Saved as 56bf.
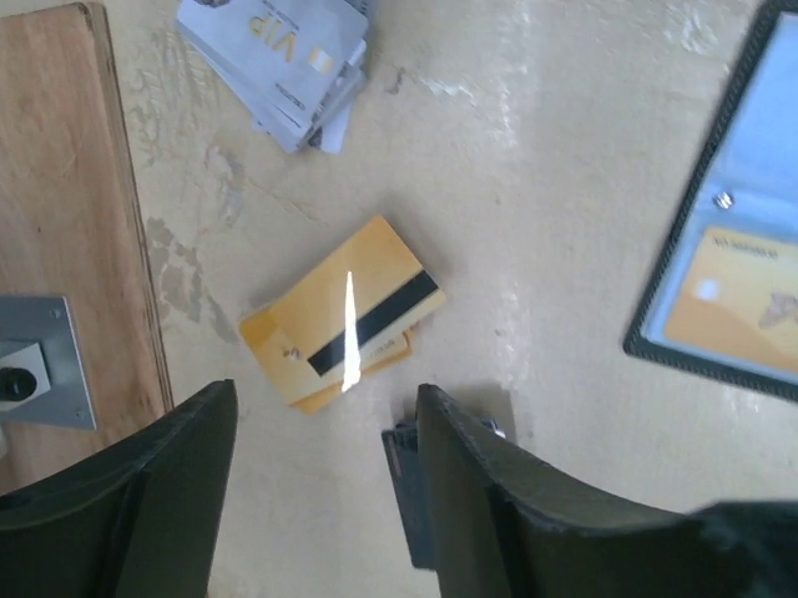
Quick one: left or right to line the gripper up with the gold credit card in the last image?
right
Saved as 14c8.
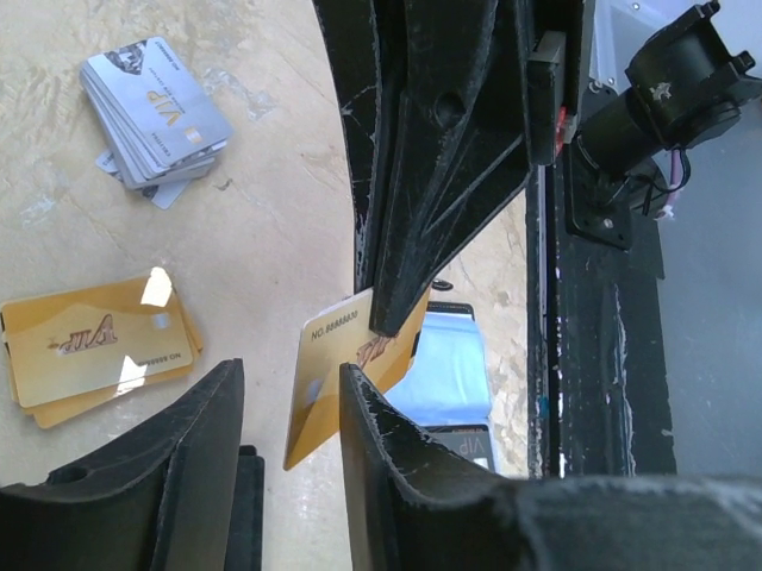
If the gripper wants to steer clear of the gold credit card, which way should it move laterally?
right
